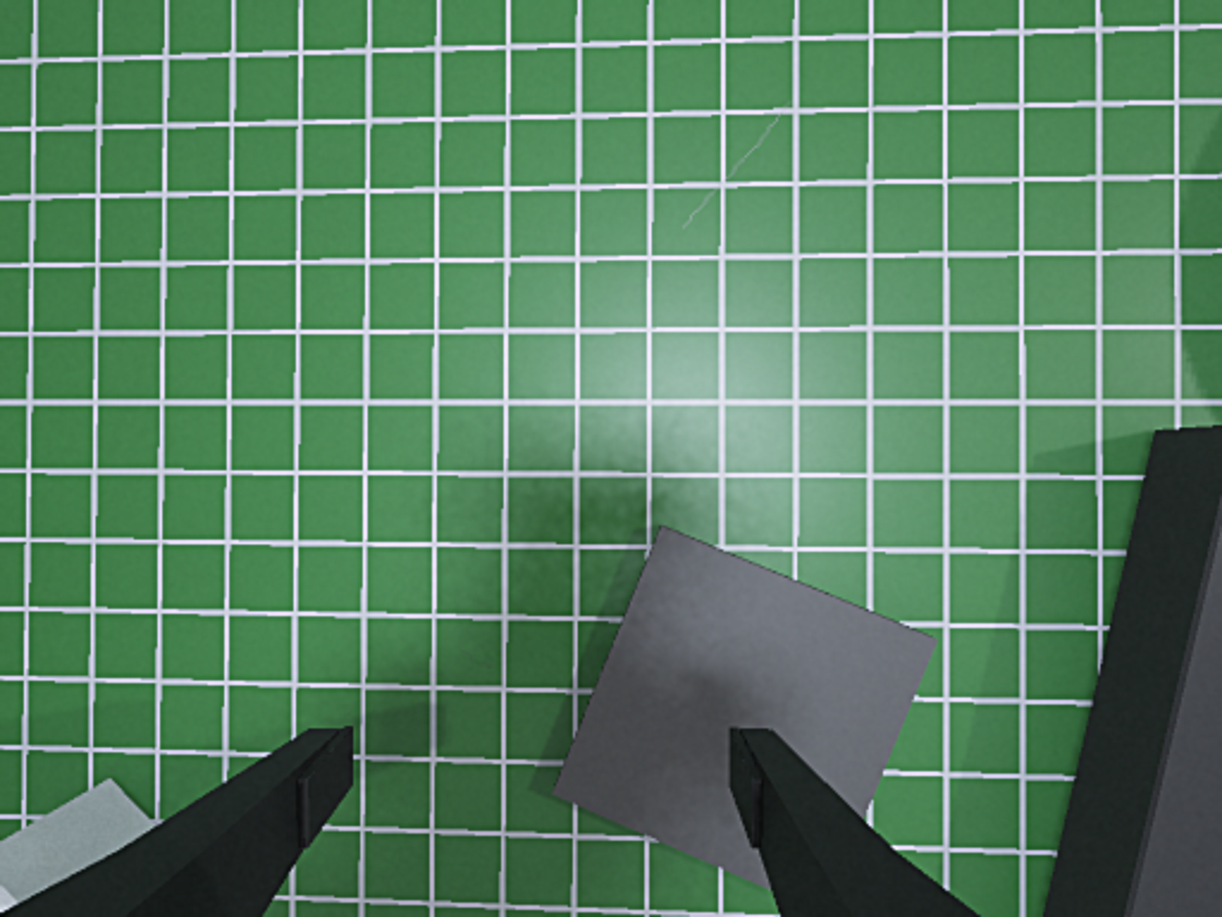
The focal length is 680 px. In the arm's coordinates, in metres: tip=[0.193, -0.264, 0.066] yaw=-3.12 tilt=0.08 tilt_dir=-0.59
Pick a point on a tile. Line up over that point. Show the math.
Tile: at (743, 669)
Spot straight below the gripper: (577, 657)
Gap right in the image ≈ 0.042 m
Gap up in the image ≈ 0.000 m
Image right, in the arm's axes = (cos(yaw), sin(yaw)) = (cos(-3.12), sin(-3.12)) = (-1.000, -0.022)
Image up, in the arm's axes = (-sin(yaw), cos(yaw)) = (0.022, -1.000)
Move = gap right × image right + gap up × image up = 0.042 × (-1.000, -0.022) + 0.000 × (0.022, -1.000) = (-0.042, -0.001) m
Target = tip + move = (0.193, -0.264) + (-0.042, -0.001) = (0.151, -0.265) m
Distance to move = √((-0.042)² + (-0.001)²) = 0.042 m
Lined up before the move (within 0.02 m)? 0.042 ≥ 0.02, so no
